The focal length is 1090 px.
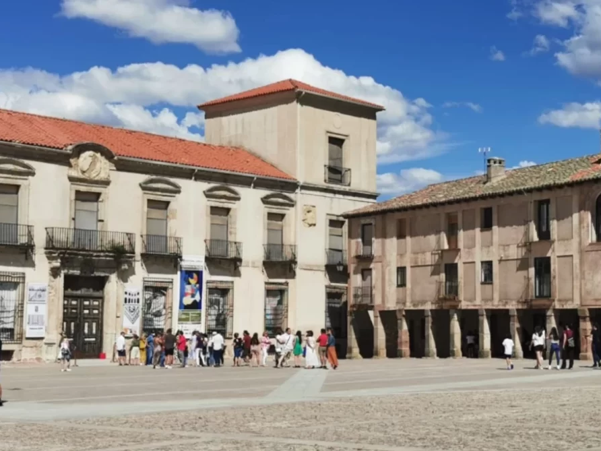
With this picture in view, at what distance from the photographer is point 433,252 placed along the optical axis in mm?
47631

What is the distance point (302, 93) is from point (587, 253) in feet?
53.9

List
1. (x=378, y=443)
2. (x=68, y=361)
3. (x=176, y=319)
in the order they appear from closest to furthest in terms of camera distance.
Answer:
(x=378, y=443), (x=68, y=361), (x=176, y=319)

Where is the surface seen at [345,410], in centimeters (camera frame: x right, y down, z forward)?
(73, 297, 1747)

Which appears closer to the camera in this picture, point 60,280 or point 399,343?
point 60,280

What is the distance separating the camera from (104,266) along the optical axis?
43037mm

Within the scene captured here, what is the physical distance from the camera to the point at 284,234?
1964 inches

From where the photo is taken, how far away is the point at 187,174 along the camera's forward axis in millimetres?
46302

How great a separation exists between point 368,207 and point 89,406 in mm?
33650

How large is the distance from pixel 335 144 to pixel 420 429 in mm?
39761

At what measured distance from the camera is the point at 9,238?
132ft

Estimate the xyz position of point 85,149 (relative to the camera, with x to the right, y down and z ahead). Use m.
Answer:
(-8.41, -2.98, 42.70)

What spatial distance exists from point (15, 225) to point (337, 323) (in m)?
17.9

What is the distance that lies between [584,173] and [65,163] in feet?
65.6

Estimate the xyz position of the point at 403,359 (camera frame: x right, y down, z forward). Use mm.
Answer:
(4330, 5613, 45405)

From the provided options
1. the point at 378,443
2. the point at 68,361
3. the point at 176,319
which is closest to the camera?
the point at 378,443

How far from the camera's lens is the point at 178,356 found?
42.2 metres

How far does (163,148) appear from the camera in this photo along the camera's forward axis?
4751 cm

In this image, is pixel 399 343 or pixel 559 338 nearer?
pixel 559 338

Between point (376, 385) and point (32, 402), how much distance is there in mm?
8158

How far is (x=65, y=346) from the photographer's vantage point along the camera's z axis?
35347 millimetres

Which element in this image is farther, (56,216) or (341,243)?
(341,243)

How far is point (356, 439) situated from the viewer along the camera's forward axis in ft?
41.9
